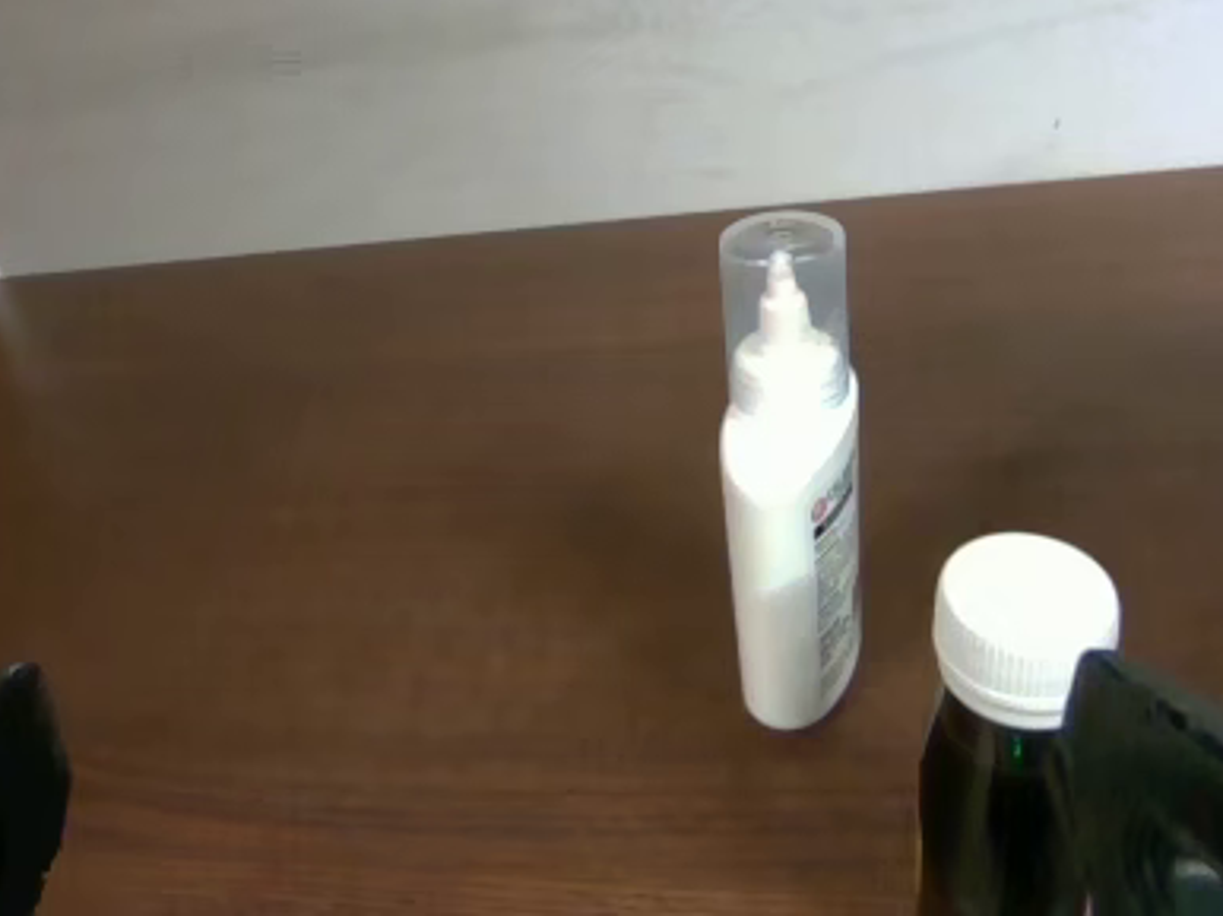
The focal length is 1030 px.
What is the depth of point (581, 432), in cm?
44.9
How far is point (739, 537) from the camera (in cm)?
26.1
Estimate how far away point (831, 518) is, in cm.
25.5
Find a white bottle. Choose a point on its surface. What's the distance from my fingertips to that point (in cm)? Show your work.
Where the fingertips would meet: pixel (558, 711), depth ≈ 9.5 cm
White bottle: pixel (790, 423), depth ≈ 24.5 cm
Ahead = object depth − fingertip depth = 24.5 − 9.5 = 15.0 cm
Right of the fingertips ≈ 5.4 cm
Down from the fingertips ≈ -1.6 cm
Distance = √(ahead² + right² + down²) = √(15.0² + 5.4² + (-1.6)²) = 16.0 cm
